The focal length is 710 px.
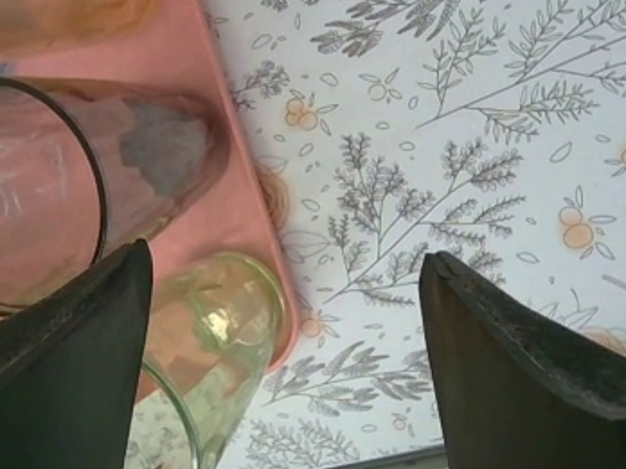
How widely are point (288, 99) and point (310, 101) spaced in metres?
0.011

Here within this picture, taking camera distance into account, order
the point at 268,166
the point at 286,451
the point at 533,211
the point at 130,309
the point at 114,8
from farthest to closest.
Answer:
the point at 286,451 → the point at 268,166 → the point at 533,211 → the point at 114,8 → the point at 130,309

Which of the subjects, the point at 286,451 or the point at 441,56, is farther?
the point at 286,451

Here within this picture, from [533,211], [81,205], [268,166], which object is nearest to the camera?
[81,205]

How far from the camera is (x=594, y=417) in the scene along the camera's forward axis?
0.218 ft

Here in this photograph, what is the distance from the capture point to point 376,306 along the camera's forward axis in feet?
1.184

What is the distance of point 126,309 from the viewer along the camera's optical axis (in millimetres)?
128

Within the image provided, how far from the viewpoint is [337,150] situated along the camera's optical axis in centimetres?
34.5

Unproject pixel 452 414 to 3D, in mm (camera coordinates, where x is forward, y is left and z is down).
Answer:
(123, -24, 30)

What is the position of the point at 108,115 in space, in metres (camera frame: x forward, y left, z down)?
(0.242, 0.071, -0.041)

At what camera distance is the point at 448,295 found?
12.4 centimetres

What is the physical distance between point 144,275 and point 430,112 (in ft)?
0.708

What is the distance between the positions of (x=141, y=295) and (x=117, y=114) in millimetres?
129

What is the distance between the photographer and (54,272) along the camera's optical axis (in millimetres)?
249

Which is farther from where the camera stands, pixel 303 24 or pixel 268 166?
pixel 268 166

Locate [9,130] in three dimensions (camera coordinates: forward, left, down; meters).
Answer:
(0.246, 0.108, -0.037)

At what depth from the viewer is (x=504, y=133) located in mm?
322

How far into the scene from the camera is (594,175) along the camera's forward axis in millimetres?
317

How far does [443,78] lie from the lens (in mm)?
323

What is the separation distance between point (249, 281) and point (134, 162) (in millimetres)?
110

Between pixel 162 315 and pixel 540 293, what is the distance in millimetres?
178

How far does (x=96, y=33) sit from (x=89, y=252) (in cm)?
11.7
